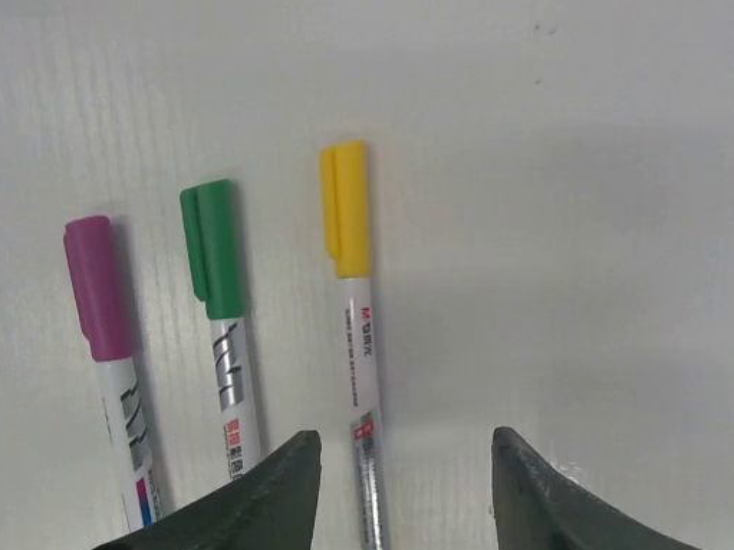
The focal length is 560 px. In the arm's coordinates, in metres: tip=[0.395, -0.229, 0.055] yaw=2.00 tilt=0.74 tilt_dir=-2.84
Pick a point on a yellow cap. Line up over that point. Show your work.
Yellow cap: pixel (345, 190)
Spot straight below the gripper: (396, 410)
Gap right in the picture: about -0.017 m
Gap up in the picture: about 0.069 m
Picture right, in the arm's axes = (cos(yaw), sin(yaw)) = (cos(2.00), sin(2.00)) = (-0.416, 0.909)
Picture up, in the arm's axes = (-sin(yaw), cos(yaw)) = (-0.909, -0.416)
Move = gap right * picture right + gap up * picture up = -0.017 * (-0.416, 0.909) + 0.069 * (-0.909, -0.416) = (-0.056, -0.044) m
Goal = tip + move = (0.395, -0.229) + (-0.056, -0.044) = (0.339, -0.273) m
Distance to move = sqrt((-0.056)^2 + (-0.044)^2) = 0.071 m
Lined up before moving (within 0.02 m)? 0.071 >= 0.02, so no
